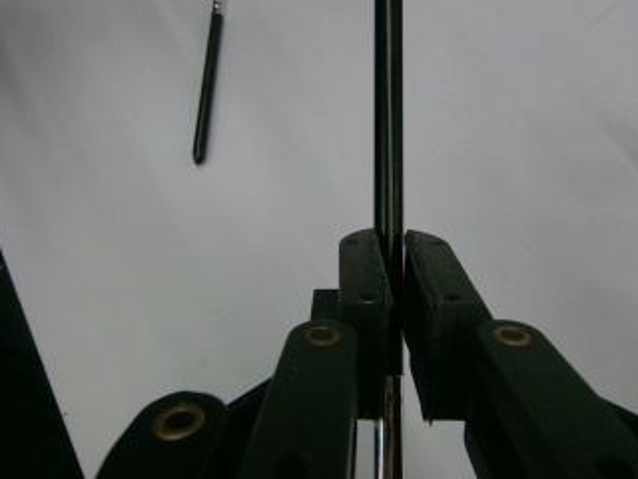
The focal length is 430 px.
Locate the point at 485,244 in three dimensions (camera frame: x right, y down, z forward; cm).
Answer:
(8.6, 0.3, 21.8)

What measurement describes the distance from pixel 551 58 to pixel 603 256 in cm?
12.0

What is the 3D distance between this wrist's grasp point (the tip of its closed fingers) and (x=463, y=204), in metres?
0.131

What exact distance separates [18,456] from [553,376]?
317mm

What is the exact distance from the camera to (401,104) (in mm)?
90

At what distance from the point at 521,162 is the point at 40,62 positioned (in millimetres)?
301

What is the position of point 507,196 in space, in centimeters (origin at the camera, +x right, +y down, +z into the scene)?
(10.0, -2.3, 22.3)

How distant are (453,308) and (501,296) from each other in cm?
15.5

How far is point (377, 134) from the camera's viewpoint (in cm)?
9.0

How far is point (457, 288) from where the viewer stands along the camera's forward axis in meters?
0.076

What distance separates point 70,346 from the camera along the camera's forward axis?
0.763 ft

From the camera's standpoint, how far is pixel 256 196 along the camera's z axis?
9.56 inches

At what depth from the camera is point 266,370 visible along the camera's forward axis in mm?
216

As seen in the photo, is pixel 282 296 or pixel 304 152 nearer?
pixel 282 296

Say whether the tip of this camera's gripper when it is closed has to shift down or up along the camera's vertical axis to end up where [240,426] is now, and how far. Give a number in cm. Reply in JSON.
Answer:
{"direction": "down", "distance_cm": 1.9}

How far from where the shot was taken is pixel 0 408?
0.930 ft

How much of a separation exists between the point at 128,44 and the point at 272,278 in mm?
182

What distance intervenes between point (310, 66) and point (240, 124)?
2.17 inches

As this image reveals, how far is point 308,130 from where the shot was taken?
250 mm

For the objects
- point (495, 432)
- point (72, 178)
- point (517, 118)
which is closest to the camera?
point (495, 432)

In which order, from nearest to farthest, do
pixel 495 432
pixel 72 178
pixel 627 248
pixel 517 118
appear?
1. pixel 495 432
2. pixel 627 248
3. pixel 517 118
4. pixel 72 178

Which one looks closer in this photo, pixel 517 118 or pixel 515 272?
pixel 515 272

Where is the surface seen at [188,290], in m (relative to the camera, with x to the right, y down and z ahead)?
(-0.068, 0.027, 0.233)

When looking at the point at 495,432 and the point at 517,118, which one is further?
the point at 517,118

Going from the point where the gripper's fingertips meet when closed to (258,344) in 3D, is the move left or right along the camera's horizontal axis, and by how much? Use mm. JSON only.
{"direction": "left", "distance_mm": 47}

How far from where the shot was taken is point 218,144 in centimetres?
25.5

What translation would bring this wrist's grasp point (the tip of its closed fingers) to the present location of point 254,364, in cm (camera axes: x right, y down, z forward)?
(-4.9, 5.5, 10.6)
